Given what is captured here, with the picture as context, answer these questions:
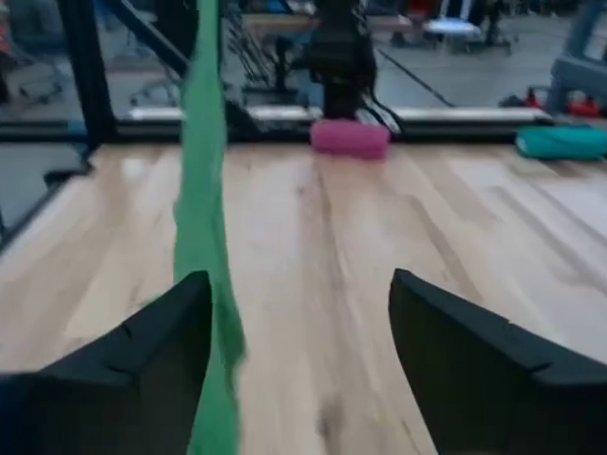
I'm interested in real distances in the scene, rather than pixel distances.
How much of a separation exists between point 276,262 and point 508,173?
361 mm

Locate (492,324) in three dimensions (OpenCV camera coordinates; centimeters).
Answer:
(3.4, 1.8, 7.9)

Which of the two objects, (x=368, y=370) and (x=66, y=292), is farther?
(x=66, y=292)

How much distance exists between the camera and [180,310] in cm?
7.8

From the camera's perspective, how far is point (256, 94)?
11.487 feet

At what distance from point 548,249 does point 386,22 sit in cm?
185.4

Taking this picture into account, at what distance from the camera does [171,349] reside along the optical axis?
6.8 cm

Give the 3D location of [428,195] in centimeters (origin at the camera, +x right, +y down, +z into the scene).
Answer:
(14.4, -3.8, 49.7)

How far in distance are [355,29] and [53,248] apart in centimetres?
44.5

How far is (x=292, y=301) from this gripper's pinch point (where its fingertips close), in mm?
222

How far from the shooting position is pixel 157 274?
0.344 meters

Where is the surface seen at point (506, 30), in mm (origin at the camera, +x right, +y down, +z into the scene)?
(2306, -2252, 4892)

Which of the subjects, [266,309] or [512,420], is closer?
[512,420]

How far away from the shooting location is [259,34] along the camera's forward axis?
1964mm

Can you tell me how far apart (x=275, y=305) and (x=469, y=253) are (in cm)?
19.6

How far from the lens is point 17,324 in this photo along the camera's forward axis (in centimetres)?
28.5

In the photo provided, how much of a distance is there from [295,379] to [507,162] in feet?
1.551

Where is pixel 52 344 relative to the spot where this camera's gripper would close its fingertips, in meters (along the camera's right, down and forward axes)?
(-0.177, 0.065, 0.162)

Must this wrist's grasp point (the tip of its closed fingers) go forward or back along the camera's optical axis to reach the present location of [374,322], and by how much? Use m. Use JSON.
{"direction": "forward", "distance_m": 0.204}

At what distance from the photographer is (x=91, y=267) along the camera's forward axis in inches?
13.65

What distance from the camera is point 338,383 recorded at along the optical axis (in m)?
0.265

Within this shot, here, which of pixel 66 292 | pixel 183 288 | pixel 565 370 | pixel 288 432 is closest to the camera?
pixel 565 370

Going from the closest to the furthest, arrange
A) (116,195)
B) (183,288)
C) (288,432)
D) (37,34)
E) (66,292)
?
(183,288) < (288,432) < (66,292) < (116,195) < (37,34)

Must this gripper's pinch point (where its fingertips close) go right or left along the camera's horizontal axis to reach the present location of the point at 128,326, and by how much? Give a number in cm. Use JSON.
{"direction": "left", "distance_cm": 3.1}

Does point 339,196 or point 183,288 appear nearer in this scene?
point 183,288

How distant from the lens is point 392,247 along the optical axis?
40.0cm

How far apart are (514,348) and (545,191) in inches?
20.50
